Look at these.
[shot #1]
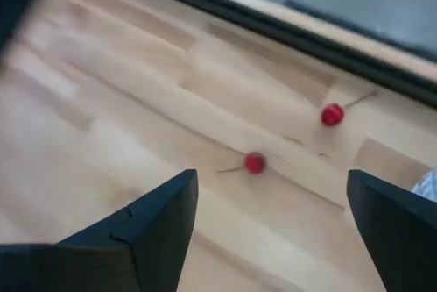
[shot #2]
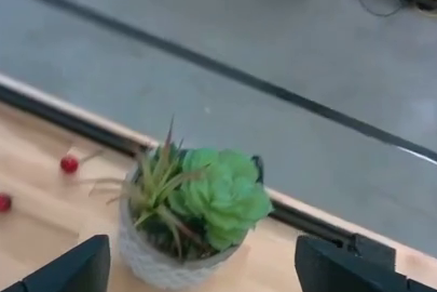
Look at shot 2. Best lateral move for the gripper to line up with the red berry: left.
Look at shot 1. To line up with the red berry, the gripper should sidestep right.
